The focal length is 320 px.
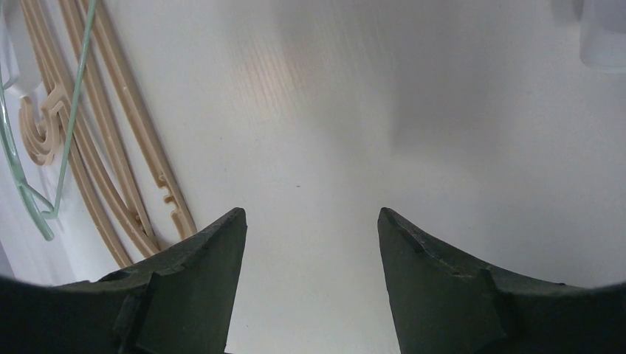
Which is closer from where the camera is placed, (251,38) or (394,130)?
(394,130)

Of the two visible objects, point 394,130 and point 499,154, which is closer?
point 499,154

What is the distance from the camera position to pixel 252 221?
0.24m

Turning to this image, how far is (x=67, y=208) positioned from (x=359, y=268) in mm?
397

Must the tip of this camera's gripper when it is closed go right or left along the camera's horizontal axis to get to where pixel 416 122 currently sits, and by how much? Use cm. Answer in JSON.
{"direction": "right", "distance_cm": 5.2}

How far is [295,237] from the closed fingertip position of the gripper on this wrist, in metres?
0.07

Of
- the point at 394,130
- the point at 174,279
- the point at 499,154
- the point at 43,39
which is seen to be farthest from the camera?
the point at 43,39

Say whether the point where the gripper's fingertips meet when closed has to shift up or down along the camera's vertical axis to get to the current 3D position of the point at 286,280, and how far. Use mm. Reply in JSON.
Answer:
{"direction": "down", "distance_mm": 59}

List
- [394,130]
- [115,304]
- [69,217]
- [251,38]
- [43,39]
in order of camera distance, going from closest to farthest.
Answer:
[115,304]
[394,130]
[251,38]
[43,39]
[69,217]

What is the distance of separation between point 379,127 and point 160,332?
13.6 cm

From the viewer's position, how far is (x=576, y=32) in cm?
12.0

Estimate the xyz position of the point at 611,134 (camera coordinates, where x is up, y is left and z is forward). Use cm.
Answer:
(1.7, -11.5, 12.2)

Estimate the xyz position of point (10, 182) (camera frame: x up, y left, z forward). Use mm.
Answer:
(-8, 469, 484)

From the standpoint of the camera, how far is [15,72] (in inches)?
14.88

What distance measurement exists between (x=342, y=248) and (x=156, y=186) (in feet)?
0.59

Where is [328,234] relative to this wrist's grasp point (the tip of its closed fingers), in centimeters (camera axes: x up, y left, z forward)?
(-2.0, -1.0, 5.4)

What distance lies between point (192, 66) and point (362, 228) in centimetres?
16.6

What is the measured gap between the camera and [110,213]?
0.34m

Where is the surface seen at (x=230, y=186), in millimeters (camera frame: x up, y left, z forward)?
(-7, 64, 238)

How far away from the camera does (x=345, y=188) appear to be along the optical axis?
189 millimetres

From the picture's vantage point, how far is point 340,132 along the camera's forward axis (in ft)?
0.60

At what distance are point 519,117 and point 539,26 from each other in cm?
3.6

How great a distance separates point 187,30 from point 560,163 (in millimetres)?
235

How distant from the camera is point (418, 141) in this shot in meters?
0.16

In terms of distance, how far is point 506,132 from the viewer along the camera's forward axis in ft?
0.46

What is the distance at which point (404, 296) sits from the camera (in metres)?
0.11

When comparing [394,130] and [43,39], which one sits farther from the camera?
[43,39]
